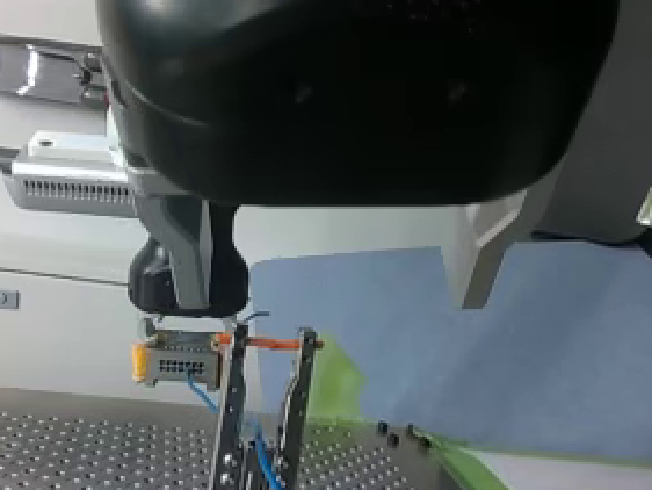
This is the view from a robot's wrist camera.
| estimated depth of the spot at pixel (x=10, y=319) | 101.7 cm |
| straight-line distance the spot at pixel (x=158, y=349) to the spot at pixel (x=323, y=384) | 32.4 cm |
| est. distance the spot at pixel (x=319, y=258) to the spot at pixel (x=295, y=228) | 23.3 cm |
| the spot at pixel (x=323, y=384) depth estimate | 68.8 cm |
| measured depth of the spot at pixel (x=38, y=256) | 107.7 cm |
| depth reading for the spot at pixel (x=295, y=228) | 133.6 cm |
| the spot at pixel (x=319, y=258) z-depth | 111.4 cm |
| the spot at pixel (x=89, y=231) camera range | 126.3 cm |
